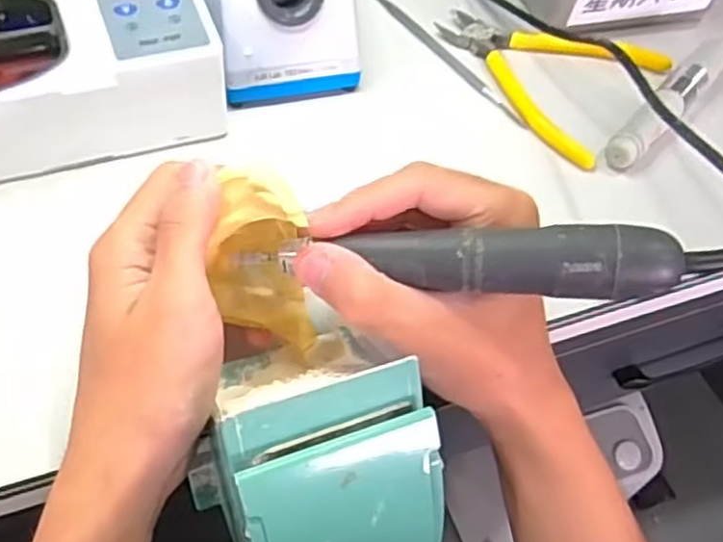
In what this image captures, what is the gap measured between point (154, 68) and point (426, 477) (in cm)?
25.2

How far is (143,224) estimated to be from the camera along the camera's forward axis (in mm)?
281

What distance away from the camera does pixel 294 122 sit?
17.69 inches

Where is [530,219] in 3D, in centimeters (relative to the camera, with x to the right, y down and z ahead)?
(6.7, -2.0, 29.8)

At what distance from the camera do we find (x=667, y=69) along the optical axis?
0.503m

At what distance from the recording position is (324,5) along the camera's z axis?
16.93 inches

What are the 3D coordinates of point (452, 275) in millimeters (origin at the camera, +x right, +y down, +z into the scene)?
(34, 2, 278)

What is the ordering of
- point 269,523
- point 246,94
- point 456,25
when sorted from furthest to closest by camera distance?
point 456,25 → point 246,94 → point 269,523

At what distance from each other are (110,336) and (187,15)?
8.17 inches

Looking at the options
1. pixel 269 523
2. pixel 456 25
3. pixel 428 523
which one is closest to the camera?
pixel 269 523

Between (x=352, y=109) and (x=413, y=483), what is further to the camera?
(x=352, y=109)

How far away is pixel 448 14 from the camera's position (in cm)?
52.0

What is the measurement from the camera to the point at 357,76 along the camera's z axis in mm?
460

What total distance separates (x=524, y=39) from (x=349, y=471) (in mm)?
352

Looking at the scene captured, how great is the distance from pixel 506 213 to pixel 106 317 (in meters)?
0.159

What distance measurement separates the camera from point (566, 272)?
0.876ft

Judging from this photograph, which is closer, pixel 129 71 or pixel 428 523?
pixel 428 523

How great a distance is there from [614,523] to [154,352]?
0.709 ft

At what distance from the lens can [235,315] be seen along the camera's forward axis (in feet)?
1.026

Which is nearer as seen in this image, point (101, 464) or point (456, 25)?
point (101, 464)

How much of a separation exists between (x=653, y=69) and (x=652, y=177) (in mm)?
104

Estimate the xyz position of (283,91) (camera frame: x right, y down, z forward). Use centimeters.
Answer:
(-4.8, -10.7, 44.9)

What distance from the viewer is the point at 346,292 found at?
27.2 cm
